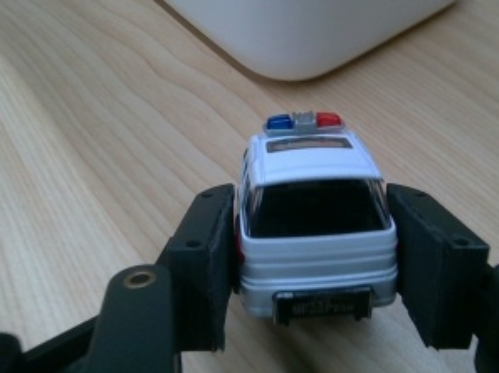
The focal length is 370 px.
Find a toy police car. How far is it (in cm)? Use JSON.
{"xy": [298, 288], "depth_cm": 7.8}
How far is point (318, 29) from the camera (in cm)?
14.4
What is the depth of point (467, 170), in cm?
14.9
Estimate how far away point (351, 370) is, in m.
0.108
